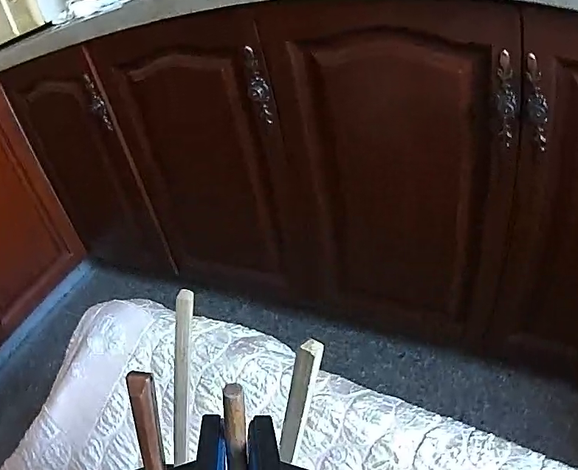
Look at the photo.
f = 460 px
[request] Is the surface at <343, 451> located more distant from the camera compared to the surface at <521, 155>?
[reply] No.
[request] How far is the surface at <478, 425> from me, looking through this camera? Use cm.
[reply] 81.9 cm.
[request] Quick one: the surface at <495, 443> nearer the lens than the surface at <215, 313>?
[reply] Yes.
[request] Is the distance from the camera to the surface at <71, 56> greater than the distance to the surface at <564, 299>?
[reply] Yes.
